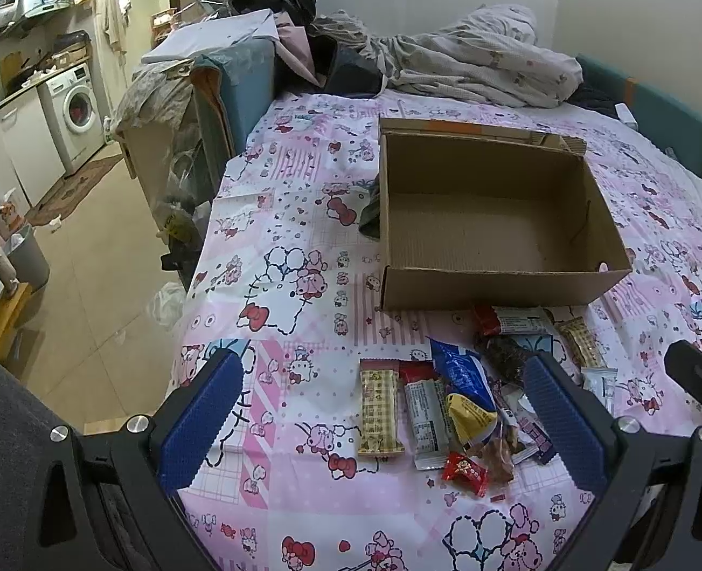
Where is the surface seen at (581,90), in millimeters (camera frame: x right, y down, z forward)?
(984, -830, 993)

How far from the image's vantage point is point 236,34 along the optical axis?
719 mm

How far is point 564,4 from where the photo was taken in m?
1.054

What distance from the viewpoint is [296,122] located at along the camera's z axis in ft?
2.309

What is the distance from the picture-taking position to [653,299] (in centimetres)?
32.7

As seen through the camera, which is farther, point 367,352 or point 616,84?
point 616,84

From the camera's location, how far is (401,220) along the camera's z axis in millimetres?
427

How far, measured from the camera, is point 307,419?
0.925 feet

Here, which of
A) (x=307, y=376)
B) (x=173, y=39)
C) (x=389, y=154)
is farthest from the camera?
(x=173, y=39)

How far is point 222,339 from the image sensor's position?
0.335m

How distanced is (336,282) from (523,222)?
276 mm

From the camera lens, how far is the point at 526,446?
0.768ft

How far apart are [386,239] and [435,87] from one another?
0.910m

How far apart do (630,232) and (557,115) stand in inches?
29.47

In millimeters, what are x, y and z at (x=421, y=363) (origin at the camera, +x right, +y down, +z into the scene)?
(66, 75, 307)

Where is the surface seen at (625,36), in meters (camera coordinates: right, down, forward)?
(1.236, -1.123, 0.780)

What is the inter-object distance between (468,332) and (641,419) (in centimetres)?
23.1

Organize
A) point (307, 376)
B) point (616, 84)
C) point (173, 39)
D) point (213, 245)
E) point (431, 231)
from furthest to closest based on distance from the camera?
point (616, 84) > point (173, 39) > point (213, 245) > point (431, 231) > point (307, 376)

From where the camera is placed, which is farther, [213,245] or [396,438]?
[213,245]

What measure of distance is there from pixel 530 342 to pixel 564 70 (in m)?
1.111

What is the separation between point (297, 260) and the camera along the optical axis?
418mm

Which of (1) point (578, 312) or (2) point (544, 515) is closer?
(2) point (544, 515)

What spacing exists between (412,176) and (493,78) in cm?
83.9
